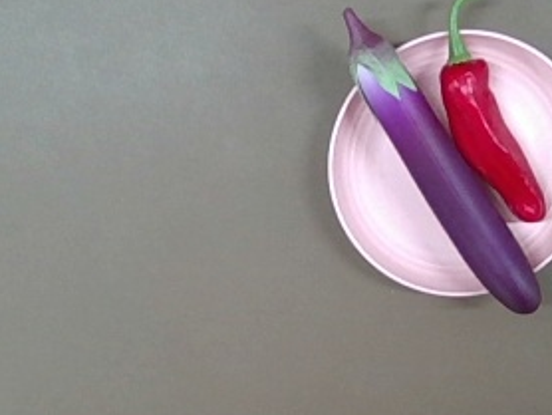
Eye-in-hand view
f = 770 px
**Starting from the centre of the picture, which direction leads away from the long slim glossy purple eggplant, right or left?**
left

**To tow the long slim glossy purple eggplant further from the centre of the photo, which side of it should the rope be tied to, left or right?**
right

